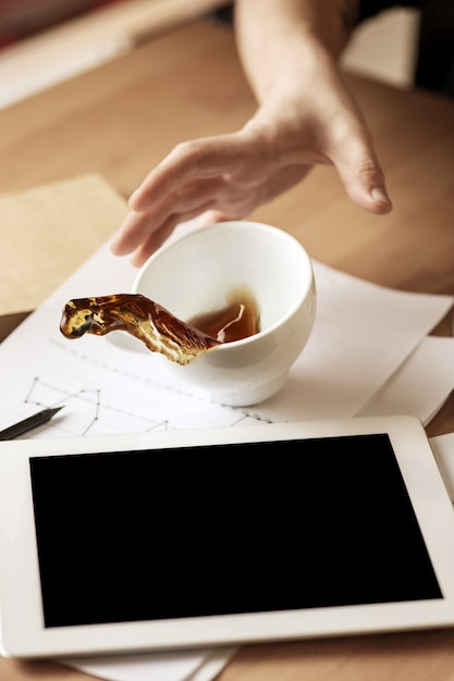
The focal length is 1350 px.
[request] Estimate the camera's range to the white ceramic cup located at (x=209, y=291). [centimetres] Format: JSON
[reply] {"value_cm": 77.9}
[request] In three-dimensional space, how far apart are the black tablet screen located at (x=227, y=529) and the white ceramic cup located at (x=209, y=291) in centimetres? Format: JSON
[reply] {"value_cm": 16.2}
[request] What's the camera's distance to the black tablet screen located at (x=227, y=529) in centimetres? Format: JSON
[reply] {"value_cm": 67.3}
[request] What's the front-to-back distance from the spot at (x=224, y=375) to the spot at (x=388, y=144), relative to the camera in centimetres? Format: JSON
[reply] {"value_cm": 23.9}
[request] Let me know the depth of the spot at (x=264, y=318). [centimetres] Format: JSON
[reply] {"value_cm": 77.1}
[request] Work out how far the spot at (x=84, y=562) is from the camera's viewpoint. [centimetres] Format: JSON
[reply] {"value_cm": 66.0}
